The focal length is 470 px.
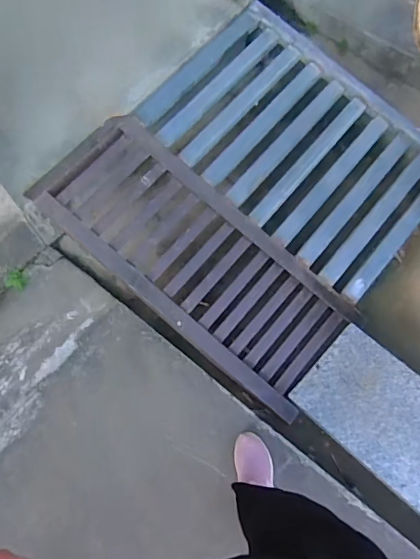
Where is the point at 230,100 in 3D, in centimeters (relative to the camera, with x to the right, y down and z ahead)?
(7.5, -64.3, 171.9)

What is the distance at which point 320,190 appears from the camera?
1.601 metres

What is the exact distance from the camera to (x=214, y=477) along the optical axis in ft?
4.150

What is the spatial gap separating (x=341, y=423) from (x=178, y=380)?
1.588 feet

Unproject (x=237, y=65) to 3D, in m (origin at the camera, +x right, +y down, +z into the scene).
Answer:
(0.098, -0.758, 1.691)

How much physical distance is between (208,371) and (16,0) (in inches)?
59.46

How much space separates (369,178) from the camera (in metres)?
1.616

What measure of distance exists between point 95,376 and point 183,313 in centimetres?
32.7

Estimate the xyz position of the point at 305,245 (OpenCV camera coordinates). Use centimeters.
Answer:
(30.9, -10.6, 153.3)

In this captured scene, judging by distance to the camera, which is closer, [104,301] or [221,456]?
[221,456]

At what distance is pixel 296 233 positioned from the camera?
5.056ft

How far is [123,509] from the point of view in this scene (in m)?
1.268

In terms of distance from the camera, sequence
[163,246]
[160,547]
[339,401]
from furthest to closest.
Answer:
[163,246]
[339,401]
[160,547]

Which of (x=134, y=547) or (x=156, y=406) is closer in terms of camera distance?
(x=134, y=547)

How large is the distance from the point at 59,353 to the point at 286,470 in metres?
0.763

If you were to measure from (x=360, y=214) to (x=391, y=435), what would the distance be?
703mm

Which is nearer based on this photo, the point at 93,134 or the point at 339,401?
the point at 339,401

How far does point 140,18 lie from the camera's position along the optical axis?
5.643ft

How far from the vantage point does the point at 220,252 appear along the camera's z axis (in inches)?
59.99

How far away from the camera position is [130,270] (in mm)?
1404

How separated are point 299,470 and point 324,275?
1.944 feet

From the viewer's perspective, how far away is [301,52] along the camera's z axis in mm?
1710

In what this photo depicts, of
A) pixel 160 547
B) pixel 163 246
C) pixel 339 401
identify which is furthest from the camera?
pixel 163 246
